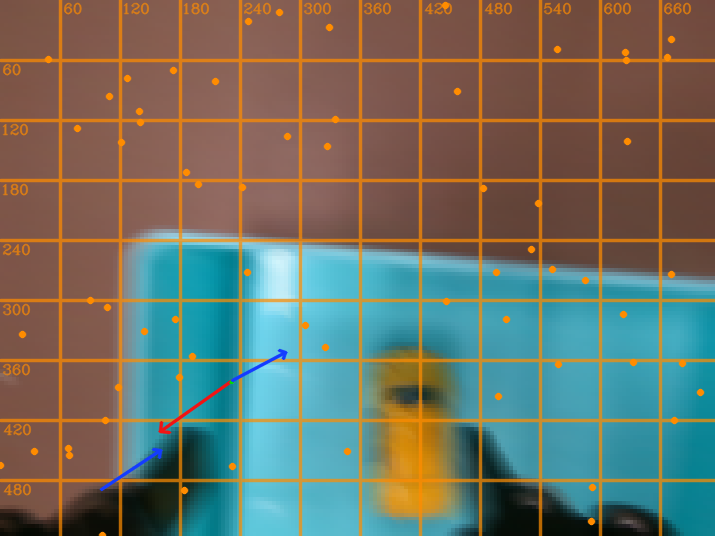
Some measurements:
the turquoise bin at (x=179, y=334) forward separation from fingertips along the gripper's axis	50 mm
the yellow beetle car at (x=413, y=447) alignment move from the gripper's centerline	39 mm to the right; 37 mm down
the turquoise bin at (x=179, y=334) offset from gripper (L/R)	79 mm to the left
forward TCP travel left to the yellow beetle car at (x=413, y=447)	64 mm
